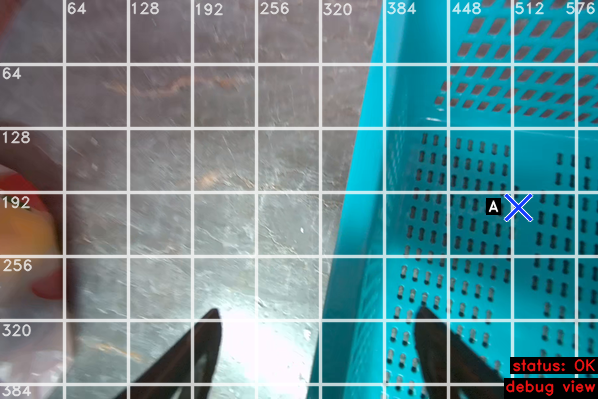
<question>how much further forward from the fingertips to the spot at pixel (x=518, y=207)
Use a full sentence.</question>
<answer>The forward distance from the fingertips along the approach axis to the spot at pixel (x=518, y=207) is 8.7 centimetres.</answer>
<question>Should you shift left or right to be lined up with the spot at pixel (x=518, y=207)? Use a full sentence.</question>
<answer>For alignment with the spot at pixel (x=518, y=207), the direction of travel is right.</answer>
